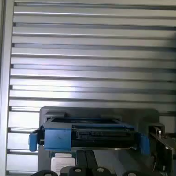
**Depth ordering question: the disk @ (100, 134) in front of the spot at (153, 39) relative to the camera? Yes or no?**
yes

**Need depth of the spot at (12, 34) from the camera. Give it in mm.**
approx. 334 millimeters

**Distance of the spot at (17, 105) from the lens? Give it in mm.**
approx. 327 millimeters

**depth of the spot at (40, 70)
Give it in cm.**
approx. 33.2 centimeters

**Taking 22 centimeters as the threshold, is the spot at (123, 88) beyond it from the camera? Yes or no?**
yes

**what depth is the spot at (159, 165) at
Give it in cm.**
approx. 28.0 centimeters

